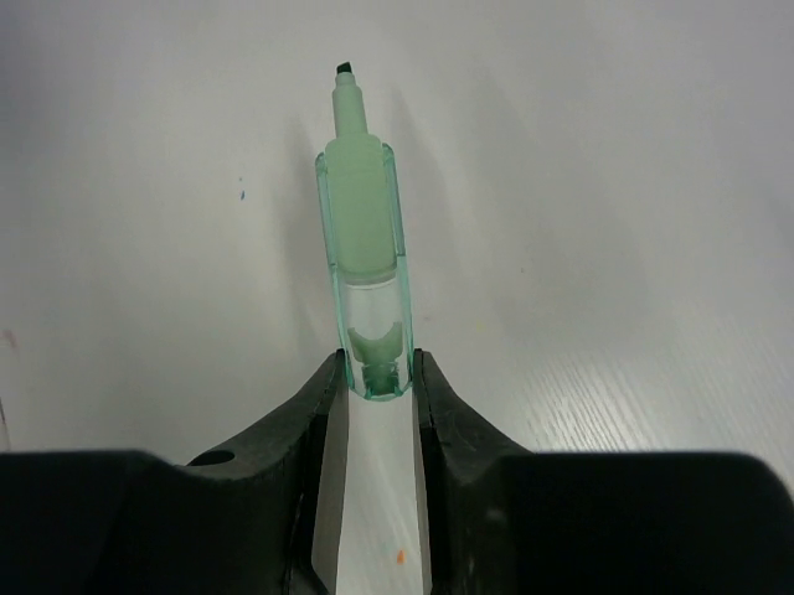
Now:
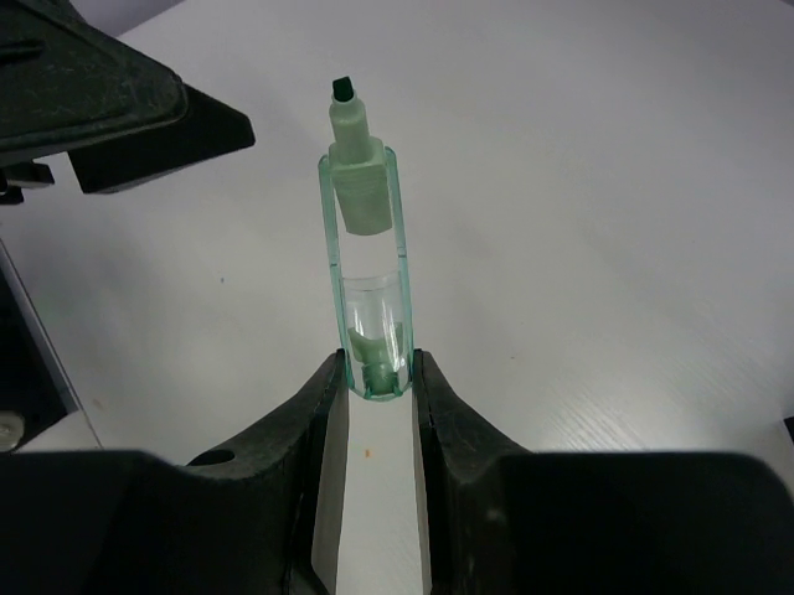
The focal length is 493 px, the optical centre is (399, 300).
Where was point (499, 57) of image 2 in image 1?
out of view
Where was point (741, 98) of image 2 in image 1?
out of view
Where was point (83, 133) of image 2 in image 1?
moved
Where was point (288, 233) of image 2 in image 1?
hidden
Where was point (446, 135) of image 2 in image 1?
[689, 65]
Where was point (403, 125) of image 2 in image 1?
[623, 24]
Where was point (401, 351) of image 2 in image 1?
moved
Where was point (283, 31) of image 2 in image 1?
out of view
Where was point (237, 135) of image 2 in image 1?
moved
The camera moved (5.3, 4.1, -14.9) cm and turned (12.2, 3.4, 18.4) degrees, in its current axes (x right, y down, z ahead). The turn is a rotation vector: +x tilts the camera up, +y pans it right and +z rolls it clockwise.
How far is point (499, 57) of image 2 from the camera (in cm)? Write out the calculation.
Match in image 1: out of view, so can't triangulate
Depth ≈ 45.3 cm
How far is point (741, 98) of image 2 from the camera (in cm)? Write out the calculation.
Match in image 1: out of view, so can't triangulate
Depth ≈ 41.4 cm
